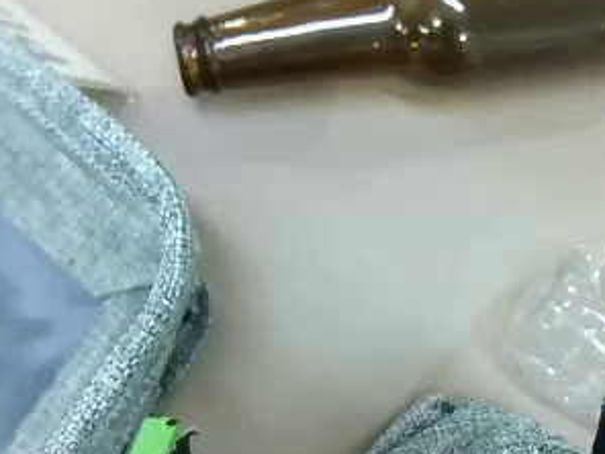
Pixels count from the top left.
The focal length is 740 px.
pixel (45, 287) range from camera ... 25.2 cm
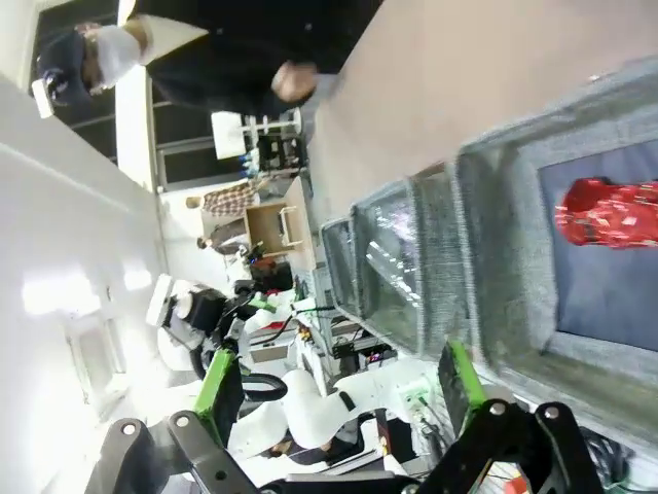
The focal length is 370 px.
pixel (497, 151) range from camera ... 32.0 cm
